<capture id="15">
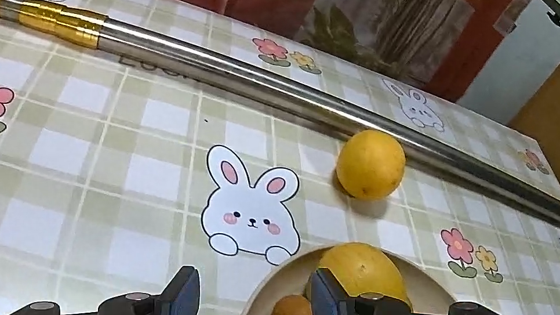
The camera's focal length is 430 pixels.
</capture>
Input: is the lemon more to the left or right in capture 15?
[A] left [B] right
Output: B
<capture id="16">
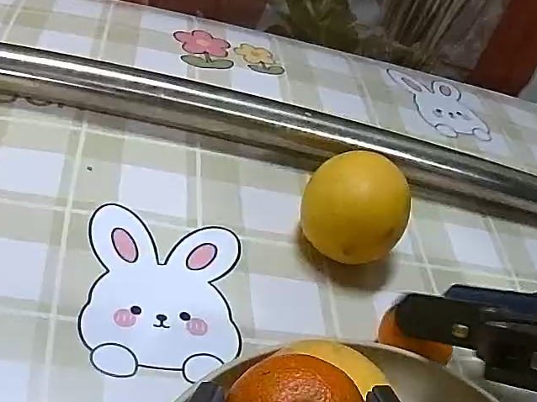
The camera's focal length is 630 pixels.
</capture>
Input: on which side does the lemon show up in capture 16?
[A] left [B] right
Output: B
